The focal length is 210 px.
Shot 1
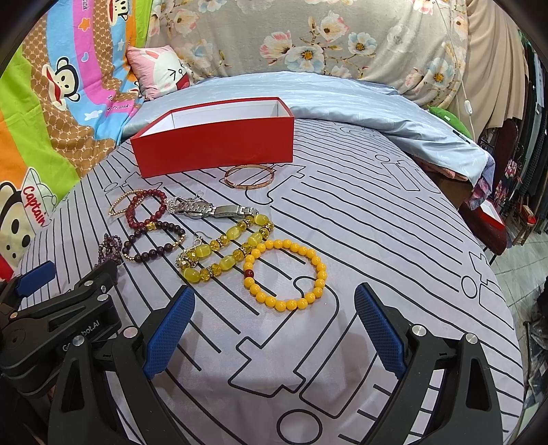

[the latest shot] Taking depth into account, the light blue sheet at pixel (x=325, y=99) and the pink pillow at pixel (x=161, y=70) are 821 millimetres apart.
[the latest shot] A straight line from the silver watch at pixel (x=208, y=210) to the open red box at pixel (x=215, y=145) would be 105 millimetres long.
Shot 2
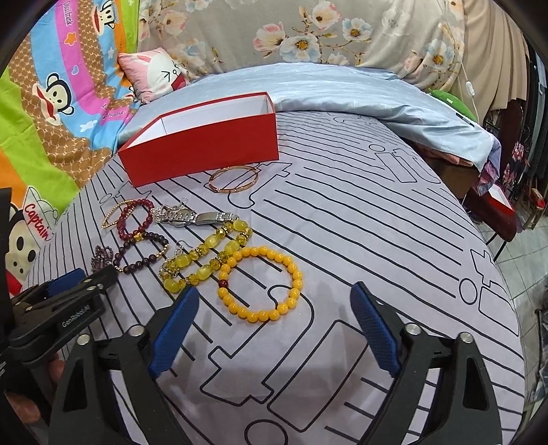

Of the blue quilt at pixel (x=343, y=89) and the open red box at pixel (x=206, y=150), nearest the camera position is the open red box.
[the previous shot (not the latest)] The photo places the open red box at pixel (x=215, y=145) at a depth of 255 millimetres.
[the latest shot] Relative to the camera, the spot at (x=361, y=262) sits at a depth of 156 millimetres.
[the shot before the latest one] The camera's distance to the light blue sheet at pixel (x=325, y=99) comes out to 523 millimetres.
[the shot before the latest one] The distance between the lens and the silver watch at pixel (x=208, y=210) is 205 millimetres.
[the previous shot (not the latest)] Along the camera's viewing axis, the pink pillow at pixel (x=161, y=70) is 692 millimetres out.
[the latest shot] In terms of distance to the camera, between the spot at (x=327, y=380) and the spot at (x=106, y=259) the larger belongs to the spot at (x=106, y=259).
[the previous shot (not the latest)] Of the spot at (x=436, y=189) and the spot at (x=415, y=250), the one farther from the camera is the spot at (x=436, y=189).
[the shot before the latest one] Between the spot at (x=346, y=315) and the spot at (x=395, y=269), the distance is 62 millimetres.
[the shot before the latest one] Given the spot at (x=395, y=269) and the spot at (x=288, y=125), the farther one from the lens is the spot at (x=288, y=125).
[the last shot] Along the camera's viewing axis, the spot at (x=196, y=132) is 232 millimetres out.
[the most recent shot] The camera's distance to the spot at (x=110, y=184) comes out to 296 millimetres.
